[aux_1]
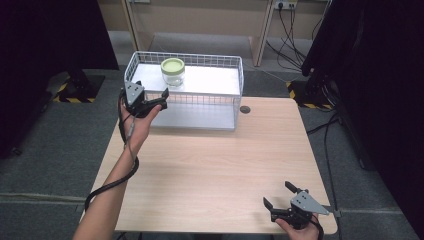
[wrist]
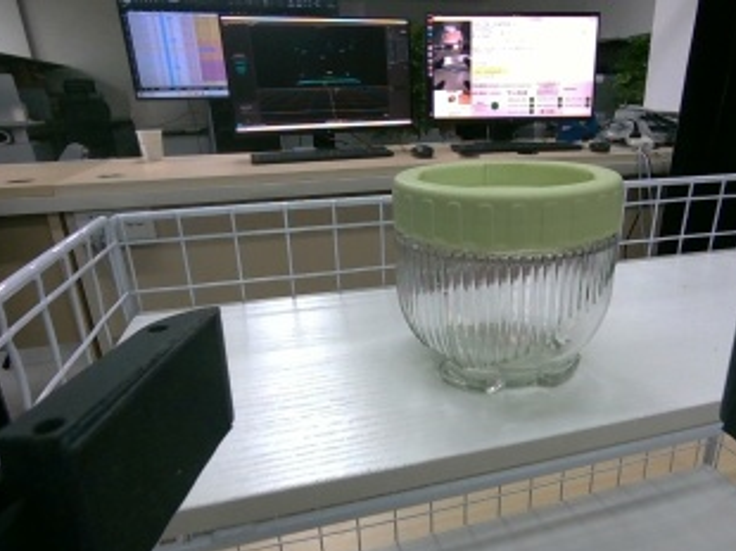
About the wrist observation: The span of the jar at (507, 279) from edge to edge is 72 mm.
